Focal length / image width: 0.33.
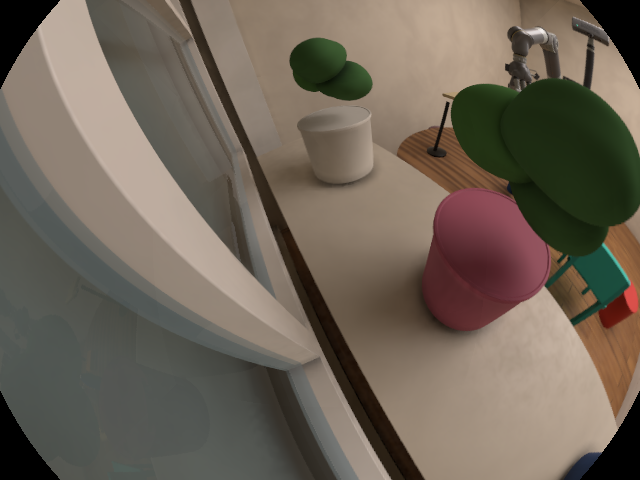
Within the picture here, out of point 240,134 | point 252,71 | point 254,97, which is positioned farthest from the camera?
point 240,134

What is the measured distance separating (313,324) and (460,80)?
2692mm

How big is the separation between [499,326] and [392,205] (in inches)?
17.10

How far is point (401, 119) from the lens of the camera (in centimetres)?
160.6

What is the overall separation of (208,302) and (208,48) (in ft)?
4.659

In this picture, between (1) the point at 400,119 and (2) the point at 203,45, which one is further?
(1) the point at 400,119

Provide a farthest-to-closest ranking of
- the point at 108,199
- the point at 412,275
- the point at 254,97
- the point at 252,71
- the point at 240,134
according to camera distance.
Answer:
the point at 240,134 > the point at 254,97 > the point at 252,71 > the point at 412,275 > the point at 108,199

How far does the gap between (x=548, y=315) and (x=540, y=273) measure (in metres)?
0.264

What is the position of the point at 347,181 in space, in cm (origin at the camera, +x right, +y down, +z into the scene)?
(9.1, -19.4, 68.5)

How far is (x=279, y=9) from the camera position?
2.349ft

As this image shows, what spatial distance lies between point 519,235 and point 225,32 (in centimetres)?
140.8

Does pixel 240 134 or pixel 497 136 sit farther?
pixel 240 134

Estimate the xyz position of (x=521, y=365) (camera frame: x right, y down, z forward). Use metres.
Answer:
(0.415, 0.259, 0.240)

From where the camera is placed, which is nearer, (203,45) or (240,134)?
(203,45)

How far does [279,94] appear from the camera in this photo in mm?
1142

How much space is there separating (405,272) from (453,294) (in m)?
0.186

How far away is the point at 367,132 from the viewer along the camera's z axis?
1.925 feet

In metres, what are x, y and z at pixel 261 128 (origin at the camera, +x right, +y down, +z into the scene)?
(-0.355, -0.677, 1.139)

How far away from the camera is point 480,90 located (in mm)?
143

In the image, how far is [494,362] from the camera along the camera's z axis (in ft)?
0.893

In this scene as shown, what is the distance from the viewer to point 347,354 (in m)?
1.153

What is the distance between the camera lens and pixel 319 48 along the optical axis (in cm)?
33.8

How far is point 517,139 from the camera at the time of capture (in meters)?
0.106
